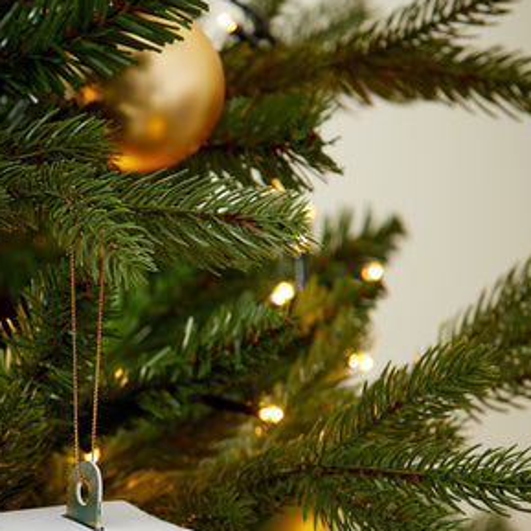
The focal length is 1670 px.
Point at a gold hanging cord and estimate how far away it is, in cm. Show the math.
Position in the image: (98, 361)
Opposite edges: (72, 245), (76, 465)
Size in pixels = sqrt((76 - 72)^2 + (465 - 245)^2) = 220 px
Physical size: about 7.4 cm
Distance from the camera = focal length * physical size / size in pixels = 1670 * 7.4 / 220 = 56.2 cm
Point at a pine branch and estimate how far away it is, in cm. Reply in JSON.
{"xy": [463, 79], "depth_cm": 73.9}
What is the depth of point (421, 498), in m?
0.589
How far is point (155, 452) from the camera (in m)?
0.738
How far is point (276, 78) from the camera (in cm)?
71.6
